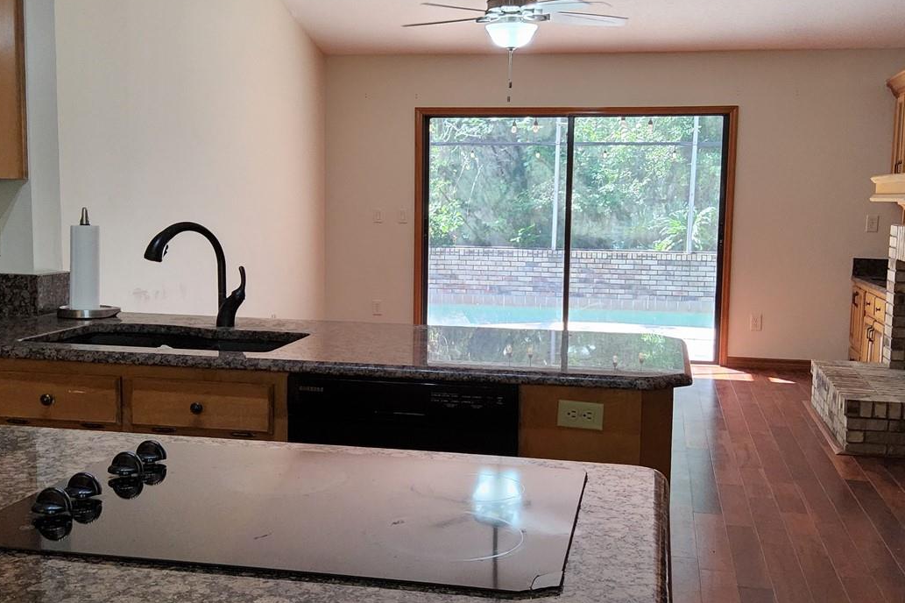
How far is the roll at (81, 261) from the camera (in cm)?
344.8
